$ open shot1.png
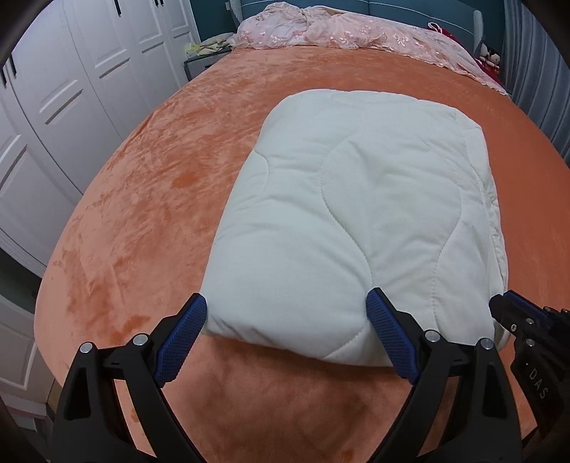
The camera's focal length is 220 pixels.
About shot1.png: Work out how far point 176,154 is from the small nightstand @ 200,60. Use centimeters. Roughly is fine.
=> 153cm
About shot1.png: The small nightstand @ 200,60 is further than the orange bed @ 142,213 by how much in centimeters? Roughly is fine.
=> 94cm
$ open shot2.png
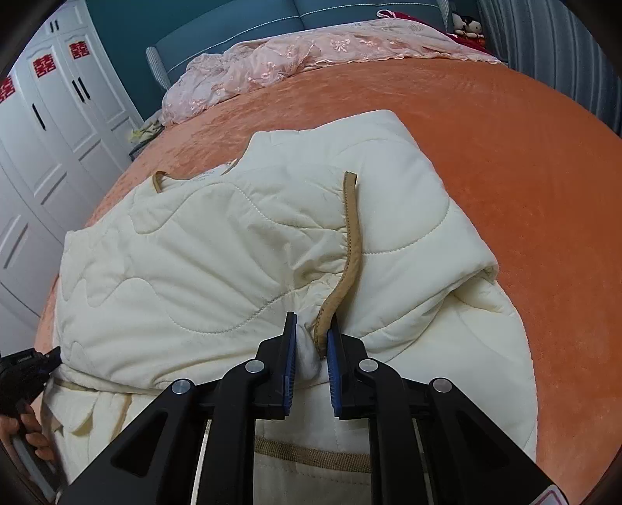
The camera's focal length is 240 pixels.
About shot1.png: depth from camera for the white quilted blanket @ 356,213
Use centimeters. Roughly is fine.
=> 13cm
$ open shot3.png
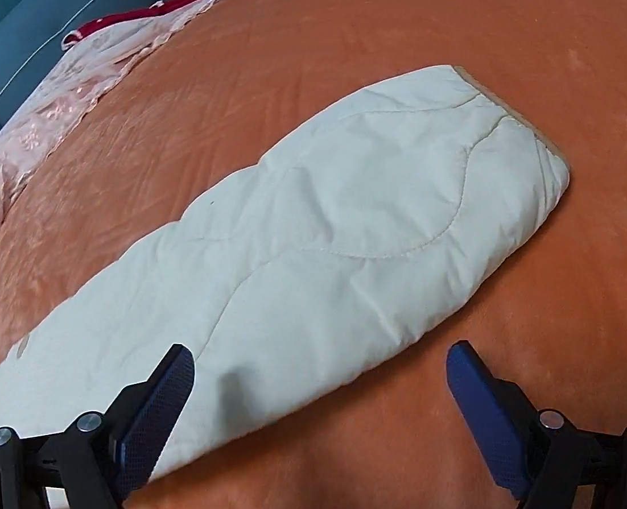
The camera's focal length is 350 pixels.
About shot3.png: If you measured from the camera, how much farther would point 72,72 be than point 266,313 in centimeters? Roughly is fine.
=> 74cm
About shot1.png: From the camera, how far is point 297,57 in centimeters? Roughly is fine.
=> 69cm
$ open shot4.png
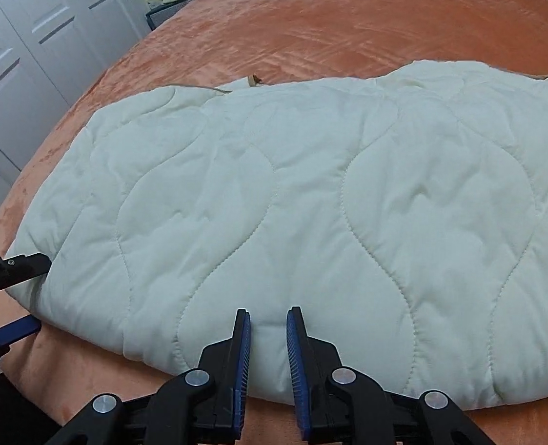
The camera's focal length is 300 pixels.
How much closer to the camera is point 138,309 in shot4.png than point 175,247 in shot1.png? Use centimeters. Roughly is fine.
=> 10cm
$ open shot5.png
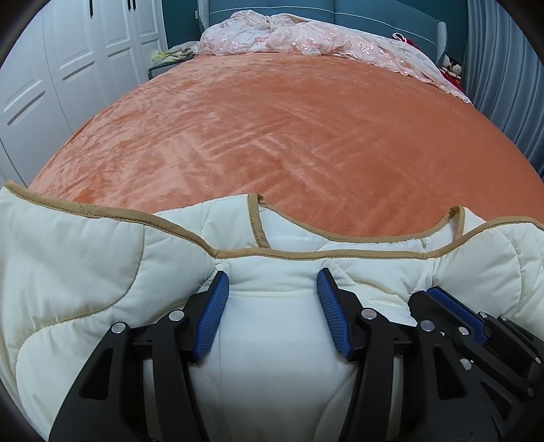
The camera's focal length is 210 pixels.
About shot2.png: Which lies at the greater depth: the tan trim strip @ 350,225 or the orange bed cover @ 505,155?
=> the orange bed cover
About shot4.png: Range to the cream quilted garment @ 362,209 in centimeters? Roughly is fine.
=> 14cm
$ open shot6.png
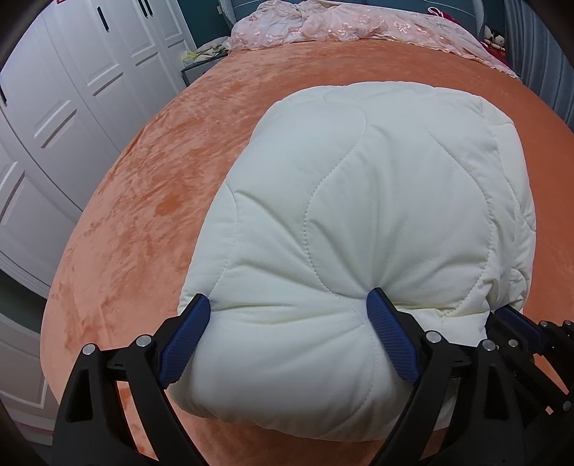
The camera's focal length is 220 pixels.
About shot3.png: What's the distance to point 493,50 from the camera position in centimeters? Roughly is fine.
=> 22cm
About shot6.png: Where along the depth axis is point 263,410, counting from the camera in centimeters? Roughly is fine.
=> 8cm
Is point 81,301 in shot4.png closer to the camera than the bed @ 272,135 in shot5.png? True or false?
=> true
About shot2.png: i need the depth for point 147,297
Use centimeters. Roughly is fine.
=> 13cm
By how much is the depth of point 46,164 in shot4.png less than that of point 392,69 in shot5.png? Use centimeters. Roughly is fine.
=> 37cm
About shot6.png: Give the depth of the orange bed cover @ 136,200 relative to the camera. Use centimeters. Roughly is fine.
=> 30cm
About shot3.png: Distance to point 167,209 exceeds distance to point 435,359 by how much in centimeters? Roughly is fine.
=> 15cm
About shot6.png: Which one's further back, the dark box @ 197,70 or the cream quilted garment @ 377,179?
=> the dark box
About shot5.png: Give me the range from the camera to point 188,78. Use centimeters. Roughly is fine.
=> 48cm
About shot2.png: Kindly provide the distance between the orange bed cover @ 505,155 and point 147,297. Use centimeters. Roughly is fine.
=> 36cm
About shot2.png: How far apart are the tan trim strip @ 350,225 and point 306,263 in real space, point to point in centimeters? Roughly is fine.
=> 3cm
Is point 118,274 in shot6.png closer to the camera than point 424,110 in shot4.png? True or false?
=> false
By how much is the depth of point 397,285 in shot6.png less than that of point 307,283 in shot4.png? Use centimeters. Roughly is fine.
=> 2cm
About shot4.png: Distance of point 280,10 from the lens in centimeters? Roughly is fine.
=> 58cm
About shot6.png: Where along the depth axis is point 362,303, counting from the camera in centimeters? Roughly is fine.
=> 11cm
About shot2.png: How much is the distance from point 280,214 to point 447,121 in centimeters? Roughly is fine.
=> 30cm
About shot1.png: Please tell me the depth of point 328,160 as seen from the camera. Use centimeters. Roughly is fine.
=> 15cm
